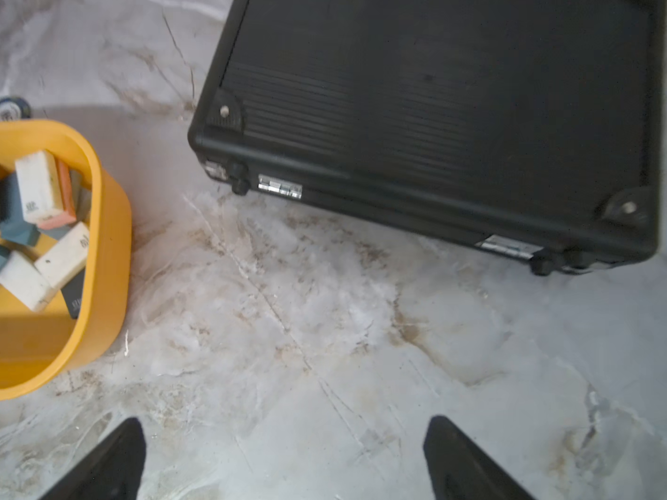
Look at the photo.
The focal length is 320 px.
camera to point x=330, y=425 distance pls approx. 9.0 inches
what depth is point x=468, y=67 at approx. 8.9 inches
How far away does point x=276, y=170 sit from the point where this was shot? approx. 8.2 inches
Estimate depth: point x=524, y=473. approx. 9.3 inches
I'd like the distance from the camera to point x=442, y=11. approx. 9.2 inches
